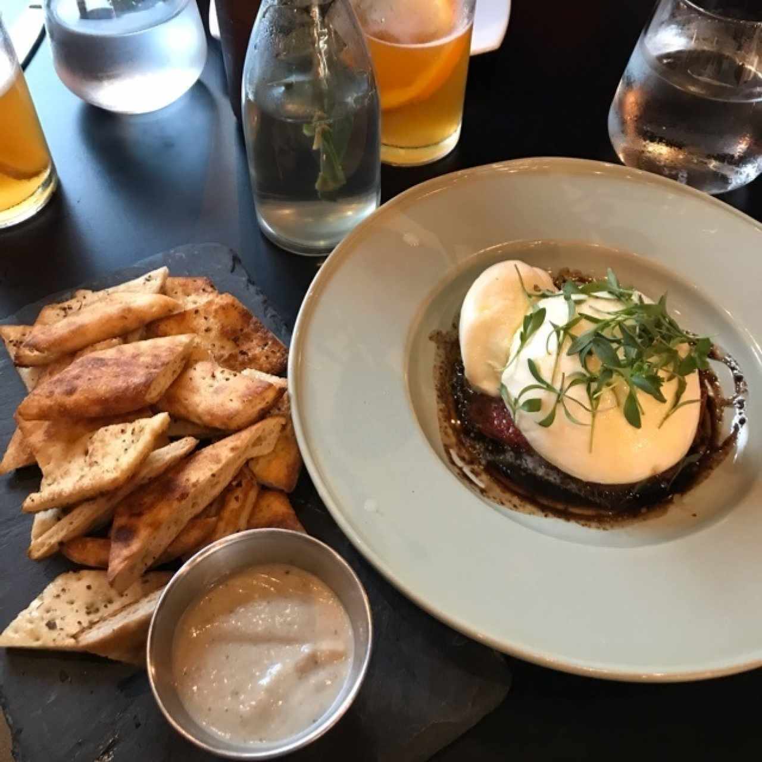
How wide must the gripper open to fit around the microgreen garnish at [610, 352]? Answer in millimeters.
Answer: 79
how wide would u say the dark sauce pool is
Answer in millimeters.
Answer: 120
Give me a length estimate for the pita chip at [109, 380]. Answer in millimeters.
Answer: 75
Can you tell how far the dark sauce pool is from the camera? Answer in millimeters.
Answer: 497
